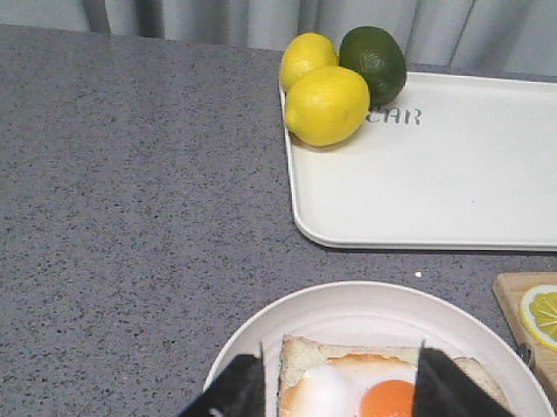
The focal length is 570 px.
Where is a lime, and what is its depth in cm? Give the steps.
Pixel: (371, 53)
Edges: (351, 30), (397, 93)
Apparent size = sqrt((397 - 351)^2 + (93 - 30)^2) = 78 px
Physical size: about 7.5 cm
Distance from the camera = focal length * physical size / apparent size = 570 * 7.5 / 78 = 54.8 cm
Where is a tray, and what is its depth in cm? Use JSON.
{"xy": [472, 162], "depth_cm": 53.3}
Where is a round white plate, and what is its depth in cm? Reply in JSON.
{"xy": [374, 314], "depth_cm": 37.6}
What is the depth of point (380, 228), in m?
0.45
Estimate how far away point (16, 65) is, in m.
0.54
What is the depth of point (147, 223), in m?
0.42
